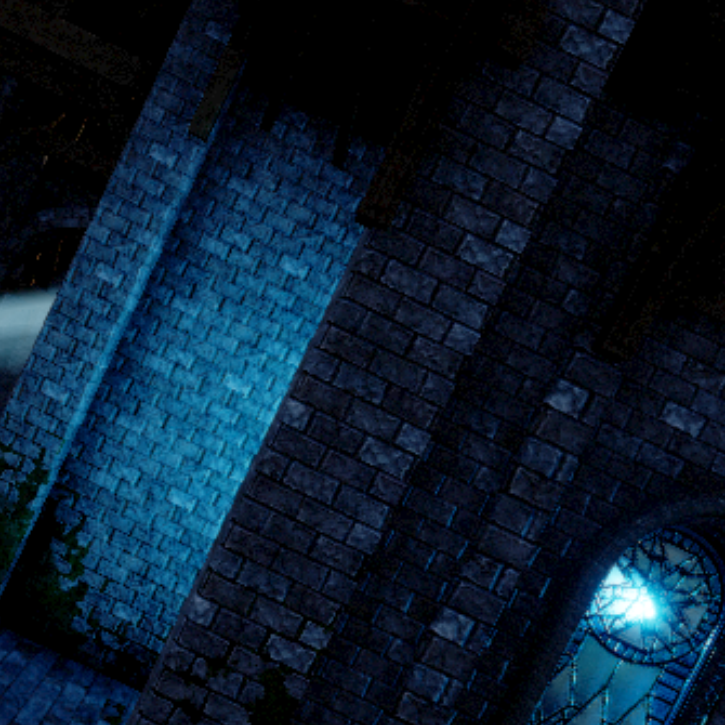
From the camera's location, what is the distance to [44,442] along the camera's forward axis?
24.6 ft

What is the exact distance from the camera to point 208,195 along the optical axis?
8260mm

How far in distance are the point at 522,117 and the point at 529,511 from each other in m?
2.82

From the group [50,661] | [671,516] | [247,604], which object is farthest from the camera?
[50,661]

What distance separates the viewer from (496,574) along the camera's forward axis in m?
5.43

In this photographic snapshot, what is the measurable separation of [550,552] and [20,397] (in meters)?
5.82

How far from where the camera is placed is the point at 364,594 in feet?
17.5

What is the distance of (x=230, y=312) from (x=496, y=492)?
4082 mm

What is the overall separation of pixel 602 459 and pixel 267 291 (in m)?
4.29

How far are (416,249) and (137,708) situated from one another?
3975 mm

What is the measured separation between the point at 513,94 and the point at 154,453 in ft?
17.5

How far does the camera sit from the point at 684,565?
616cm

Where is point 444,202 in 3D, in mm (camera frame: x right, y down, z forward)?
(519, -1074, 5053)

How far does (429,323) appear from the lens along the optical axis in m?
4.99

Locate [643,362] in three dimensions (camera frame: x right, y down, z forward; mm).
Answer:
(2089, 34, 5759)

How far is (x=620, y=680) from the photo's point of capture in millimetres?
6022

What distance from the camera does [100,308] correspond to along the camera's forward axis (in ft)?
25.3

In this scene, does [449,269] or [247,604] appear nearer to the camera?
[247,604]

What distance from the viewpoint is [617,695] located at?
6.01 metres

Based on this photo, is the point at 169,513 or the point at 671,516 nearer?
the point at 671,516

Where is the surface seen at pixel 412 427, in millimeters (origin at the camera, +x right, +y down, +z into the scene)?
(319, 467, 4936)

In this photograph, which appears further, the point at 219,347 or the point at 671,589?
the point at 219,347

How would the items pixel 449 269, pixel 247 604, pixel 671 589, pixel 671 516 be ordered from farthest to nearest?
pixel 671 589 → pixel 671 516 → pixel 449 269 → pixel 247 604
